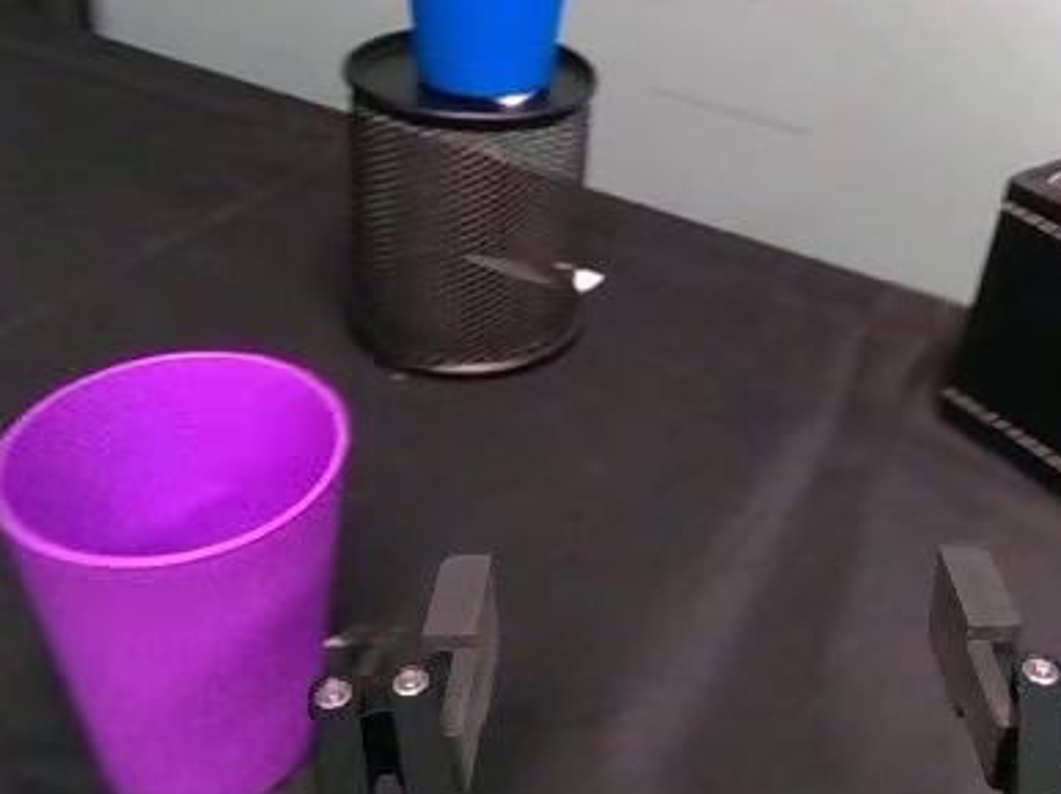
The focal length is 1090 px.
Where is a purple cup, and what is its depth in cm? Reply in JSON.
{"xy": [180, 570], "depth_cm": 17.5}
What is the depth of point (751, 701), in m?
0.27
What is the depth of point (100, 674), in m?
0.19
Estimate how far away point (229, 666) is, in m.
0.20
